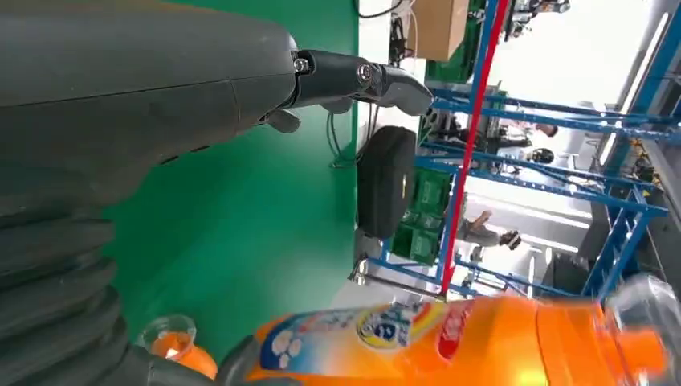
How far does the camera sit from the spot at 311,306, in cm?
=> Around 81.3 cm.
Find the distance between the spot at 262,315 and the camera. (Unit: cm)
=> The spot at 262,315 sits about 61.4 cm away.
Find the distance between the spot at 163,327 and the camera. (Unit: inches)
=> Close to 15.8 in.
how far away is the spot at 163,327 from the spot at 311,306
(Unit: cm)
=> Somewhere around 44.5 cm.
